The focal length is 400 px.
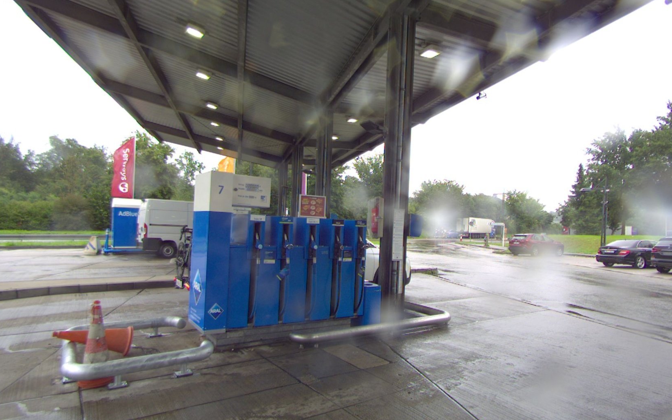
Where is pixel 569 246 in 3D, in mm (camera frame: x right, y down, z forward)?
(20821, 3201, 36350)

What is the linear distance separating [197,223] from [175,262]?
2.76m

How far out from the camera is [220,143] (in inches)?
852

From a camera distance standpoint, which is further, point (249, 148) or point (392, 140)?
point (249, 148)

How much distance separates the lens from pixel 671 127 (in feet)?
152

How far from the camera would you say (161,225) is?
55.3ft

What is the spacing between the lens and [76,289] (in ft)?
26.3

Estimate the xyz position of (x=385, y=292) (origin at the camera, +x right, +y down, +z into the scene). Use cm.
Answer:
(80, 127, 644)

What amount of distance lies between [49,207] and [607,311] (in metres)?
44.7

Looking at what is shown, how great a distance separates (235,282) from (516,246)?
29.6 m

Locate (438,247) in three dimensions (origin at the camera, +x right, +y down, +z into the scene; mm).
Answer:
(14449, 5070, 57101)

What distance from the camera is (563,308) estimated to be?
24.4ft

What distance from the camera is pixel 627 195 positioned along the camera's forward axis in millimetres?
49127

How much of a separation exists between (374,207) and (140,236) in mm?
13363

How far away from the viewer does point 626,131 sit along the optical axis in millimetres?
50205

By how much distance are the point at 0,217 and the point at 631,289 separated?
148 ft

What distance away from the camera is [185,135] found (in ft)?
68.1

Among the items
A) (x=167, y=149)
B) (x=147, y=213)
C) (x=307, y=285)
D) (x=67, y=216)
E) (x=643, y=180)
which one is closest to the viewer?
(x=307, y=285)

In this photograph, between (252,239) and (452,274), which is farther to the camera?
(452,274)

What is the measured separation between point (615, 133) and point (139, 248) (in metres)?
54.9

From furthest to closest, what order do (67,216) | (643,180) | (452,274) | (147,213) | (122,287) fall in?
1. (643,180)
2. (67,216)
3. (147,213)
4. (452,274)
5. (122,287)

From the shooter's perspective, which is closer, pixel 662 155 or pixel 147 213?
pixel 147 213

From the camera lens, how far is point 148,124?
19.6 metres
